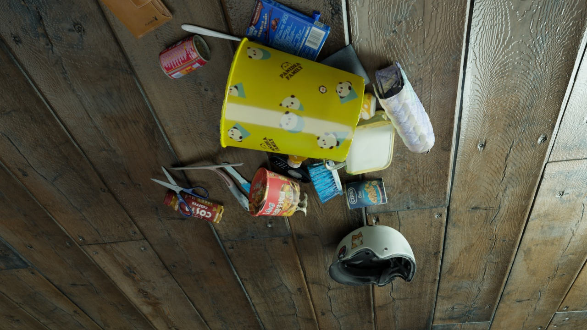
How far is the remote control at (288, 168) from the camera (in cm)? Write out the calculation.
Opposite edges: (271, 155), (310, 181)
True size parallel to the image plane ≈ 13.0 cm
Size in pixels = √((310 − 271)² + (181 − 155)²) = 47 px
Focal length ≈ 420 px
Depth = focal length × true size / size in pixels = 420 × 13.0 / 47 = 116.2 cm
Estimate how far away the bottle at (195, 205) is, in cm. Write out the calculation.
Opposite edges: (164, 197), (221, 216)
True size parallel to the image plane ≈ 18.2 cm
Size in pixels = √((221 − 164)² + (216 − 197)²) = 60 px
Depth = focal length × true size / size in pixels = 420 × 18.2 / 60 = 127.4 cm
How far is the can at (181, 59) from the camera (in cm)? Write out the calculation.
Opposite edges: (161, 68), (207, 45)
True size parallel to the image plane ≈ 11.1 cm
Size in pixels = √((207 − 161)² + (68 − 45)²) = 51 px
Depth = focal length × true size / size in pixels = 420 × 11.1 / 51 = 91.4 cm
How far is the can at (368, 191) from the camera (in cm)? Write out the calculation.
Opposite edges: (345, 196), (385, 190)
True size parallel to the image plane ≈ 11.3 cm
Size in pixels = √((385 − 345)² + (196 − 190)²) = 40 px
Depth = focal length × true size / size in pixels = 420 × 11.3 / 40 = 118.7 cm
